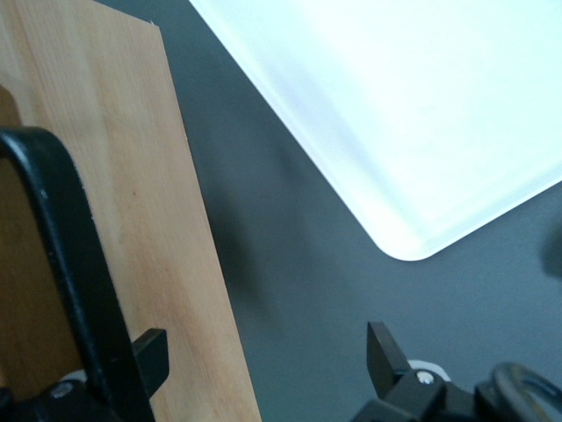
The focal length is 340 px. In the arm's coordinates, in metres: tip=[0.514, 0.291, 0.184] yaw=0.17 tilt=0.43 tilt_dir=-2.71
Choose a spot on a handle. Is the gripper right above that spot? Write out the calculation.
Handle: pixel (62, 237)
Spot straight below the gripper: (357, 222)
Offset right in the image ≈ -0.018 m
Offset up in the image ≈ 0.062 m, after correcting for the viewing angle (in raw pixels, the point is below the landing spot)
Image right, in the arm's axes = (cos(yaw), sin(yaw)) = (cos(0.17), sin(0.17)) = (0.986, 0.169)
Image up, in the arm's axes = (-sin(yaw), cos(yaw)) = (-0.169, 0.986)
Move = offset right × image right + offset up × image up = -0.018 × (0.986, 0.169) + 0.062 × (-0.169, 0.986) = (-0.028, 0.058) m
New position = tip + move = (0.514, 0.291) + (-0.028, 0.058) = (0.486, 0.349) m
Length of the move = √((-0.028)² + 0.058²) = 0.064 m
Lined up (within 0.02 m)? 0.064 ≥ 0.02, so no
